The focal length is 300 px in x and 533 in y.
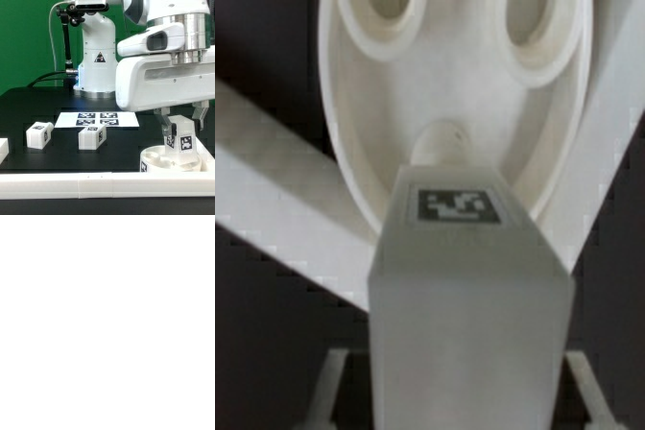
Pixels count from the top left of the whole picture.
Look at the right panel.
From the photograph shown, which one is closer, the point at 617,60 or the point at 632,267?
the point at 617,60

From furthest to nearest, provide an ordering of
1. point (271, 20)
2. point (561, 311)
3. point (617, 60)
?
1. point (271, 20)
2. point (617, 60)
3. point (561, 311)

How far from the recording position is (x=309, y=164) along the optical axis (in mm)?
144

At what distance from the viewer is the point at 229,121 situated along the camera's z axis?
0.133 metres

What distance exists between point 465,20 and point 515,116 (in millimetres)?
34

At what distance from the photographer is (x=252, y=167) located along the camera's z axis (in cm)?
12.6

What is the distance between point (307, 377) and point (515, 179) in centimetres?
14.4

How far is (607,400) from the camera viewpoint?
0.671 ft

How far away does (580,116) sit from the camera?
12.2 cm

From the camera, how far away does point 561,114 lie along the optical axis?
128mm

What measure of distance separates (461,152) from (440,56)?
26mm

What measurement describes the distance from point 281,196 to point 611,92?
0.444 feet

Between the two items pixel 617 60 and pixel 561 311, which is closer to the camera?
pixel 561 311

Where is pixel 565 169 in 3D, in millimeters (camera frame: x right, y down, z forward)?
(55, -10, 126)

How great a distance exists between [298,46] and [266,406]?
0.136 metres

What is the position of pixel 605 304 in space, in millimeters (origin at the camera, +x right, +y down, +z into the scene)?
(104, 31, 183)

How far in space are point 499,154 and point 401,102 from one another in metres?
0.049

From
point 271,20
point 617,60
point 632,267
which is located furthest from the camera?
point 632,267

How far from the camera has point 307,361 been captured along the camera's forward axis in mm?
189

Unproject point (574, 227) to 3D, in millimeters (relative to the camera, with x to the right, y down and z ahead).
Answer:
(62, 4, 133)

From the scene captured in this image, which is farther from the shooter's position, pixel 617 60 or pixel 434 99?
pixel 434 99

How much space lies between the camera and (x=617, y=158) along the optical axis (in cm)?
12.4

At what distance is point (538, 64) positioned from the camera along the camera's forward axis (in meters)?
0.124
